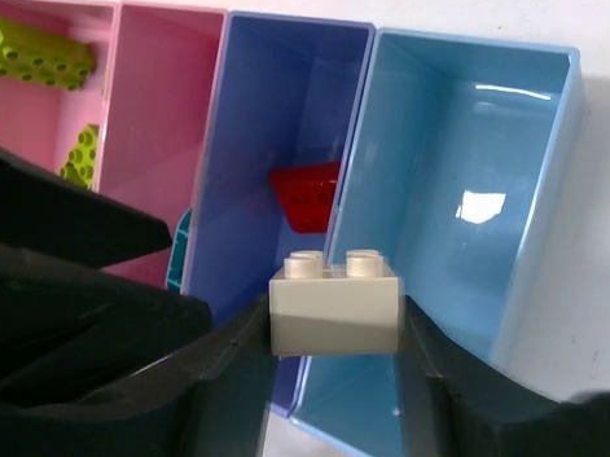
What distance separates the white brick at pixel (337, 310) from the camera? The white brick at pixel (337, 310) sits about 137 mm away.
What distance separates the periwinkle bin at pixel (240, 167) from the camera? The periwinkle bin at pixel (240, 167) sits about 258 mm away.
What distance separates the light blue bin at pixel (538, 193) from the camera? The light blue bin at pixel (538, 193) sits about 161 mm away.
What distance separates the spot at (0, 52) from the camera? The spot at (0, 52) sits about 340 mm away.
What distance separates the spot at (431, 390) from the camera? The spot at (431, 390) sits about 78 mm away.
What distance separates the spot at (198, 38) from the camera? The spot at (198, 38) sits about 303 mm away.
